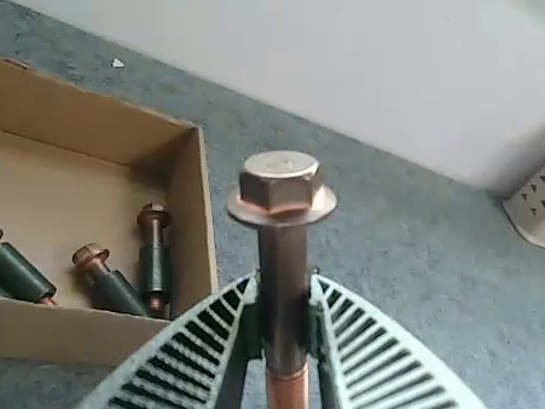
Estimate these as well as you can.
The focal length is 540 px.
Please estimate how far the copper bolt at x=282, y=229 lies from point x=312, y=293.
0.024 metres
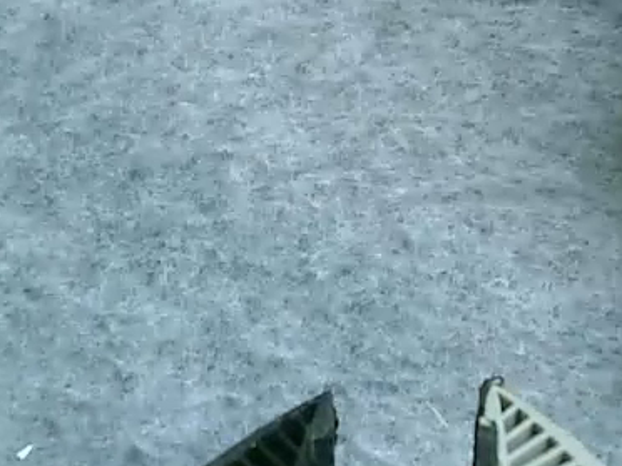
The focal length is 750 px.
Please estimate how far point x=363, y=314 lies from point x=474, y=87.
0.055 metres
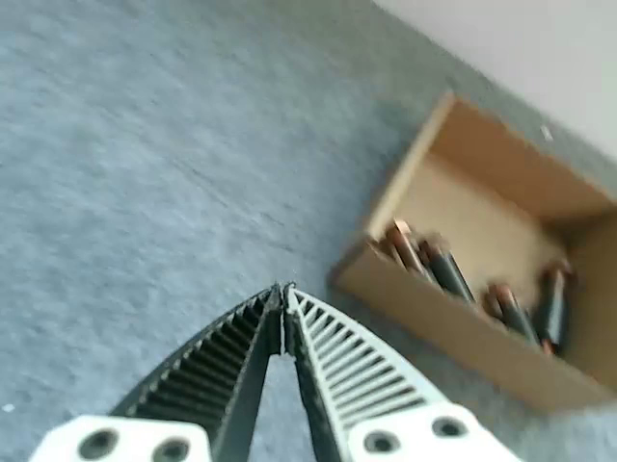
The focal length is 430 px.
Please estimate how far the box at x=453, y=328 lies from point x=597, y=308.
0.101 metres
